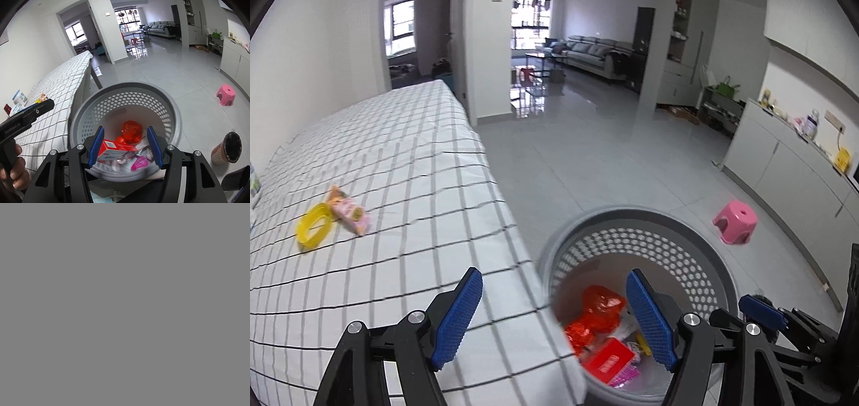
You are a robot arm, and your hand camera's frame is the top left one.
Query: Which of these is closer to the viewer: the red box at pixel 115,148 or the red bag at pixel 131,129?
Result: the red box
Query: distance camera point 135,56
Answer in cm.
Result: ~230.4 centimetres
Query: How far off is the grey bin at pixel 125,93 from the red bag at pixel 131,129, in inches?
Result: ~5.4 inches
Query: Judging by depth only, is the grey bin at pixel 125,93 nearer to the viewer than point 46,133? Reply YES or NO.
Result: NO
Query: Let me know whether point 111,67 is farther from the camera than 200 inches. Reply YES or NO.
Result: NO
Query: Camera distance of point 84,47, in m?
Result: ~3.514 metres
